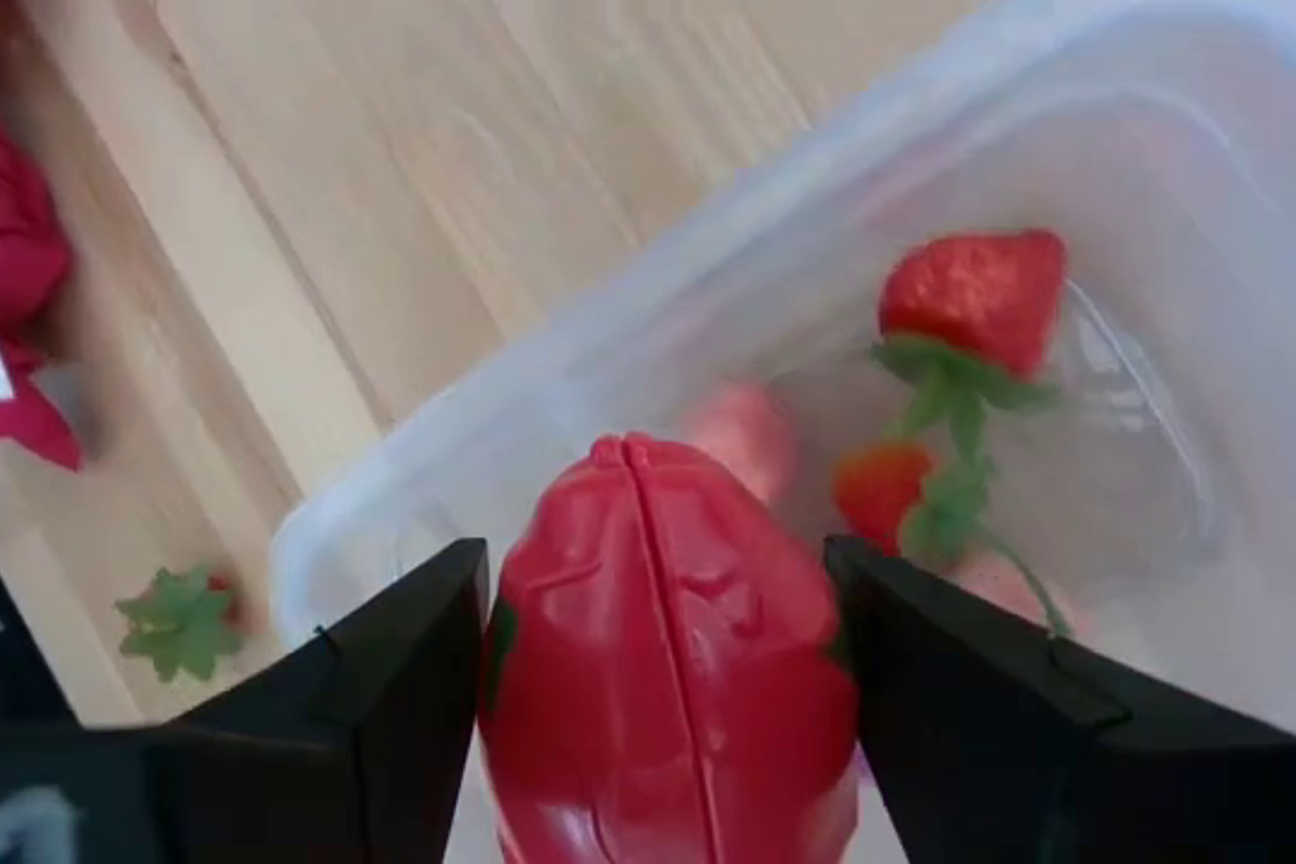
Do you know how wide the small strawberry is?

roughly 0.03 m

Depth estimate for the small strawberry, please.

roughly 0.14 m

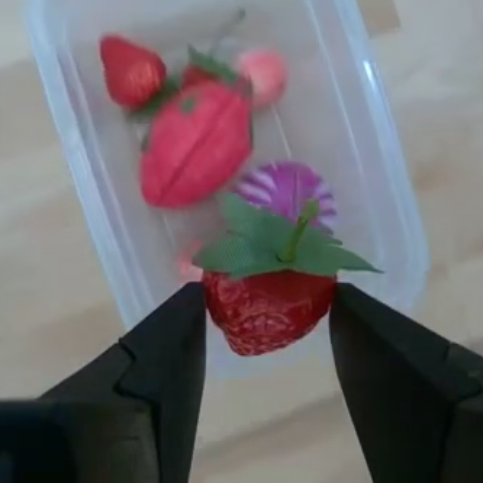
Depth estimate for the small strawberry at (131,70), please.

roughly 0.23 m

